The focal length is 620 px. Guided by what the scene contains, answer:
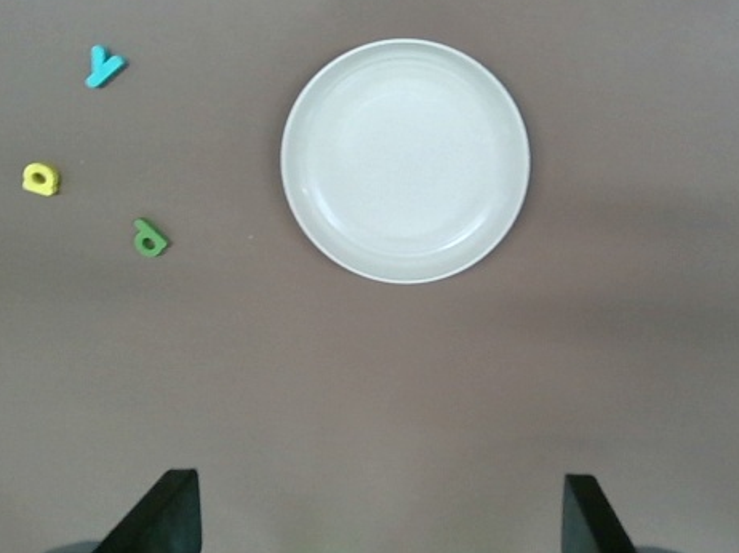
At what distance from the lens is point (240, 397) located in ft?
2.007

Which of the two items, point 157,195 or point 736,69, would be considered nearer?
point 736,69

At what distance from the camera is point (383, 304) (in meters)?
0.566

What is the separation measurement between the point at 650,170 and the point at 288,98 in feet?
1.011

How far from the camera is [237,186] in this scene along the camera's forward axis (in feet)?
1.766

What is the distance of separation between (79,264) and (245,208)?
162 mm

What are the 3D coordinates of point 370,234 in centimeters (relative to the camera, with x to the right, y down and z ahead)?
(0.2, -3.7, 53.8)

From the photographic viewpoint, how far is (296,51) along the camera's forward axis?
1.624ft

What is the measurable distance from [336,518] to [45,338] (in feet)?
1.098

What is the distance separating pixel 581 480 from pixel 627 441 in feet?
1.709

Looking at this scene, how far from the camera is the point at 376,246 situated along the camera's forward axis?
1.770 feet

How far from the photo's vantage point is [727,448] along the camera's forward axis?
0.591 metres

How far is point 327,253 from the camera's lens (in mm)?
530

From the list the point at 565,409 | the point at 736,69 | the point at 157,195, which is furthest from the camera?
the point at 565,409

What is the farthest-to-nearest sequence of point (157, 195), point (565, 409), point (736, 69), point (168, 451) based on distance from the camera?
1. point (168, 451)
2. point (565, 409)
3. point (157, 195)
4. point (736, 69)

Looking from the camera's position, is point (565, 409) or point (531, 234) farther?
point (565, 409)

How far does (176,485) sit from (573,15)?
1.501 ft

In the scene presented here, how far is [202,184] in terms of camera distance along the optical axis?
54.0 cm

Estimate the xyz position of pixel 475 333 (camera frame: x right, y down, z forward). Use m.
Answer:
(0.099, 0.052, 0.568)

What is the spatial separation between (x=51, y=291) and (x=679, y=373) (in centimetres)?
58.7

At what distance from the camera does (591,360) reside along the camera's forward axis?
0.569 metres

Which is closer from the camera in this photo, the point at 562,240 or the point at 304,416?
the point at 562,240

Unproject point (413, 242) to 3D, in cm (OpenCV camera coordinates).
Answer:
(3.9, -3.0, 53.7)
